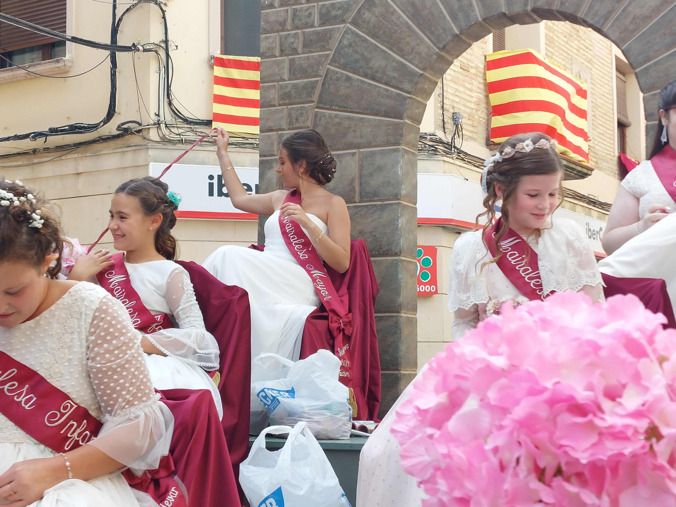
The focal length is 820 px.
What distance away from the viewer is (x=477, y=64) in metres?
9.91

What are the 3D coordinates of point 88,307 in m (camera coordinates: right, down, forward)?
(-0.51, 0.11, 1.69)

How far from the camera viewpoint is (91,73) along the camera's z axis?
8.92 meters

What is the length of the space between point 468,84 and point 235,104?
280cm

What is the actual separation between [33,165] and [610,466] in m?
9.36

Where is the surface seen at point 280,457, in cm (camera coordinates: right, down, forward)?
(-19, 66, 265)

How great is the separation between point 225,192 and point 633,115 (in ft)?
24.9

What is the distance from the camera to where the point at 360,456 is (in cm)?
197

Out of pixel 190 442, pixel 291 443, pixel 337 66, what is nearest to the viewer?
pixel 190 442

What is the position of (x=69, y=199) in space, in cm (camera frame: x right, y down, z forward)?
(-296, -60, 909)

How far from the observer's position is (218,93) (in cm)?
884

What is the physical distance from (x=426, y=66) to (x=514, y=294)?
7.81ft

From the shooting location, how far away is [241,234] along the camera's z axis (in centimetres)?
900

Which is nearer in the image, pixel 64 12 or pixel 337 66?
pixel 337 66

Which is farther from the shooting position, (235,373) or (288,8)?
(288,8)

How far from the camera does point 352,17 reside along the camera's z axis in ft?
15.7

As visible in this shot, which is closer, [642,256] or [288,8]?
[642,256]

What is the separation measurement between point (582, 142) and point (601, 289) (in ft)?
28.0

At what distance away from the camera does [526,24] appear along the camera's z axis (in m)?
4.93

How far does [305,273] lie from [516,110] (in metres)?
6.39

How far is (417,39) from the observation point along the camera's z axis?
4631 mm

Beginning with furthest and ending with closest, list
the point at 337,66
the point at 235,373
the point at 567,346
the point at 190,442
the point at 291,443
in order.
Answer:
1. the point at 337,66
2. the point at 235,373
3. the point at 291,443
4. the point at 190,442
5. the point at 567,346

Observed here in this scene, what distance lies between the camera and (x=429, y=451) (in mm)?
815
